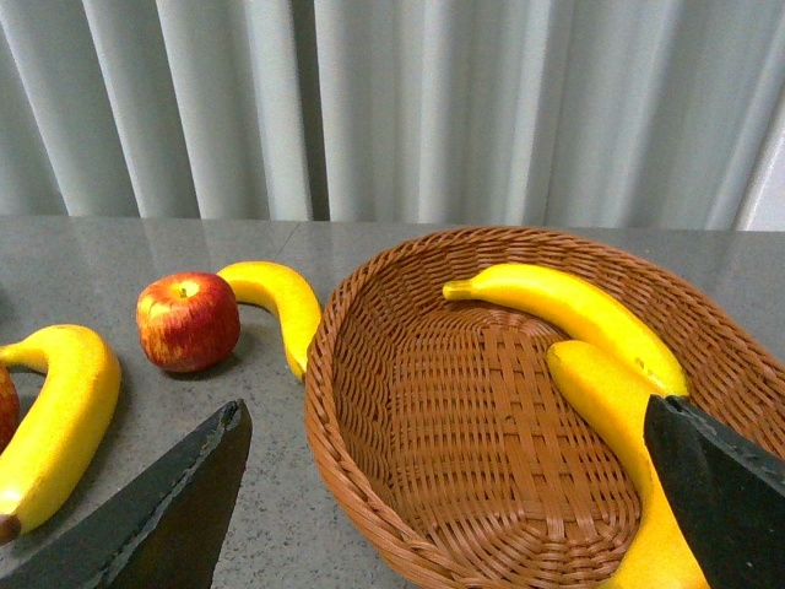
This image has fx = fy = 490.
The side offset from the fingertips to the basket banana near [555, 295] works out to 114 millimetres to the right.
The side offset from the fingertips to the wicker basket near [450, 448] works out to 25 millimetres to the right.
Measured along the approach axis, the fingertips are short of the basket banana near [555, 295] by 249 millimetres.
Counting only the direction the gripper points, the wicker basket is ahead of the jaw tips by 126 millimetres.
